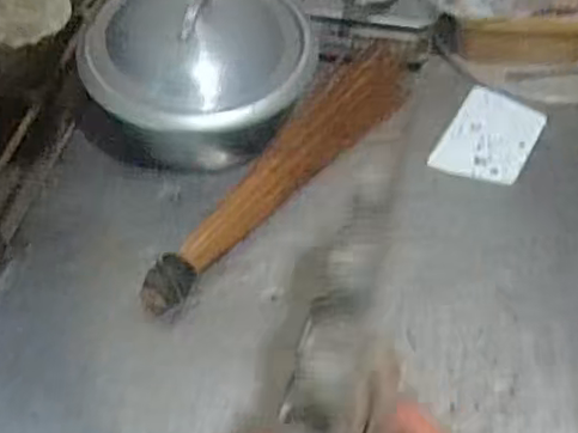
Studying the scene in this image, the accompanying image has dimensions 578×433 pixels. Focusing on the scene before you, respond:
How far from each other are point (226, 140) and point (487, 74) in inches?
12.49

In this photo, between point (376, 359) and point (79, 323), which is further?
point (79, 323)

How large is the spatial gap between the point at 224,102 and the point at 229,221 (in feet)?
0.38

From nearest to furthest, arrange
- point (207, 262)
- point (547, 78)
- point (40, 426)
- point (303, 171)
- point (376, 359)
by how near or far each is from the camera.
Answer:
point (376, 359) → point (40, 426) → point (207, 262) → point (303, 171) → point (547, 78)

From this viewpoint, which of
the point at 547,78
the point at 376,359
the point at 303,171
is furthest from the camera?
the point at 547,78

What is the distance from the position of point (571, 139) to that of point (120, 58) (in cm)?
45.8

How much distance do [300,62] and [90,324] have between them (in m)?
0.30

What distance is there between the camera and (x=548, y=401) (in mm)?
601

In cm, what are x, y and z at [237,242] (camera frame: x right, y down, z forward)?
(-4.6, 2.2, 67.8)

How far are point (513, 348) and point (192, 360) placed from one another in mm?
260

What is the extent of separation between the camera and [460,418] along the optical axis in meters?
0.59

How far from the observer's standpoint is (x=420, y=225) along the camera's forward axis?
28.24 inches

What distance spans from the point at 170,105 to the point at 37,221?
0.16 meters

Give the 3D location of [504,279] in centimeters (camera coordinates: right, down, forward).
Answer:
(18.8, 5.4, 67.9)

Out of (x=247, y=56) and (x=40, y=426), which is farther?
(x=247, y=56)

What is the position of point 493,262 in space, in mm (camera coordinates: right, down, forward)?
(182, 40, 691)

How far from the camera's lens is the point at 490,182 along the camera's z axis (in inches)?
29.44

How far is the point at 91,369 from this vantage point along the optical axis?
24.05 inches

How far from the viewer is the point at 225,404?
0.59 metres

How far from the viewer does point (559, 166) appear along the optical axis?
0.76 m

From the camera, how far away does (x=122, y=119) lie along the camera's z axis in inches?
27.42

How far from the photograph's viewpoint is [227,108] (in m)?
0.71
